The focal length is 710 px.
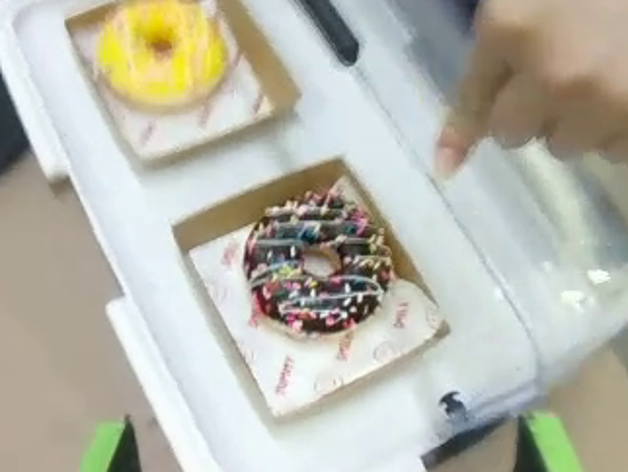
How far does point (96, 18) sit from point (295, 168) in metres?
0.186

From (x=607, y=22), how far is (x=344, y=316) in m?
0.235

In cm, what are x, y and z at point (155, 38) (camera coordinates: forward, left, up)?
(46.8, 10.9, 13.6)

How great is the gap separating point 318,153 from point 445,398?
0.601 feet

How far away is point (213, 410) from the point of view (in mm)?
399

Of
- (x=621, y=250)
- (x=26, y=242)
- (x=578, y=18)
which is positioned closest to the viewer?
(x=578, y=18)

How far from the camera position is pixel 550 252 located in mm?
302

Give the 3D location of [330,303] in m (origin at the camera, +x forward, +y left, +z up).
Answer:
(0.406, -0.010, -0.039)

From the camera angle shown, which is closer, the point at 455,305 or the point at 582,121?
the point at 582,121

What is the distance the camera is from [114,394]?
404 mm

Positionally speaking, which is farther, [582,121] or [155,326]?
[155,326]

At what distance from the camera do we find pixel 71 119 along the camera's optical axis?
0.461 metres

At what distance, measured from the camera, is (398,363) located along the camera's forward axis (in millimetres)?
420

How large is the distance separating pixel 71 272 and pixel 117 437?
327mm

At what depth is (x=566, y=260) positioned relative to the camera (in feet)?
0.987

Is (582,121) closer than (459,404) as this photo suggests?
Yes

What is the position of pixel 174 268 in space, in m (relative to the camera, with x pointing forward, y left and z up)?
(0.434, 0.086, -0.020)

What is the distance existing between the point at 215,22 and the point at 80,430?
11.28 inches

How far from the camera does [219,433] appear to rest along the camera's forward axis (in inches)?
15.52

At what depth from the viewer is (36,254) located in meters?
0.431

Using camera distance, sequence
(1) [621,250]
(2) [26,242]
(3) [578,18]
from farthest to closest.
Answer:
(2) [26,242], (1) [621,250], (3) [578,18]

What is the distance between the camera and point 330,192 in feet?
1.464

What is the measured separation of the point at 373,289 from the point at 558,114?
19.5 cm
